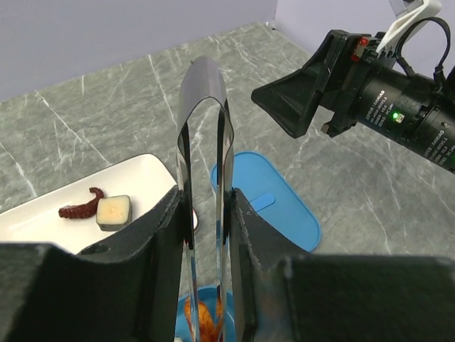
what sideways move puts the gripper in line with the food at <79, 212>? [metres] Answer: left 0.183
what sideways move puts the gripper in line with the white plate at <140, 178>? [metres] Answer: left 0.115
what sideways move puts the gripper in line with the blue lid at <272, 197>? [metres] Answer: right 0.079
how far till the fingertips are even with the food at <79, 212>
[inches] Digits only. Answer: 4.6
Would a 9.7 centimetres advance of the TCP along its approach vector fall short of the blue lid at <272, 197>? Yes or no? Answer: yes
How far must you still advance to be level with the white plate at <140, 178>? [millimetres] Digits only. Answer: 182
